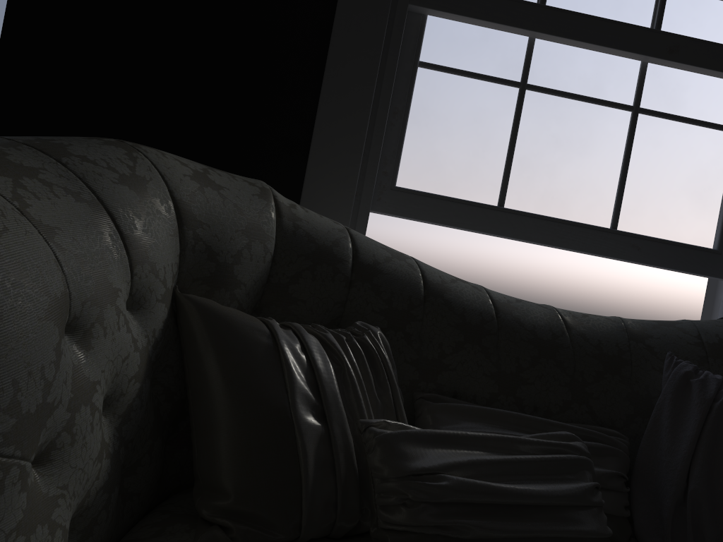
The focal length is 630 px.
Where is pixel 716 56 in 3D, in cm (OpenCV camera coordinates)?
(126, -81, 223)

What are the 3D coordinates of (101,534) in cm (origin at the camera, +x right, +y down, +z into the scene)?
(-40, 38, 96)

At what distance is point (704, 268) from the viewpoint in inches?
90.2

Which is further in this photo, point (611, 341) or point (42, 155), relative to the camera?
point (611, 341)

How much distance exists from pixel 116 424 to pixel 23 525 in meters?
0.31

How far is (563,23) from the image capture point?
2194mm

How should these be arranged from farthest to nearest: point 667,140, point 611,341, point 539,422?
point 667,140 > point 611,341 > point 539,422

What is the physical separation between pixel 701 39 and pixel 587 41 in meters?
0.43

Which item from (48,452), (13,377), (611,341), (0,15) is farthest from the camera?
(0,15)

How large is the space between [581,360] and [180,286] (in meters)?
1.03

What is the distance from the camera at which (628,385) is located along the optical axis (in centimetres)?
163

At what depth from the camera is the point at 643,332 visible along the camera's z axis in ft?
5.71

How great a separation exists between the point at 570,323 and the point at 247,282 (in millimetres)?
900

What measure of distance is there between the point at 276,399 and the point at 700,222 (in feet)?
6.21

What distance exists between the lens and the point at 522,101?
226 centimetres

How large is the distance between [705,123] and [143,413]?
2.21 meters

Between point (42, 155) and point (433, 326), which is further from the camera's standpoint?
point (433, 326)

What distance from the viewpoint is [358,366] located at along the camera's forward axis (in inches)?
52.5

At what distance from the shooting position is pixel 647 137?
2.30 meters

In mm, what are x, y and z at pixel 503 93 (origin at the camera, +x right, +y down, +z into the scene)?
(515, -688, 2265)

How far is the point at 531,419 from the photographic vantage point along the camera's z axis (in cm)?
148

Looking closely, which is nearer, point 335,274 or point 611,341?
point 335,274

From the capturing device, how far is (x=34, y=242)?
0.79 meters
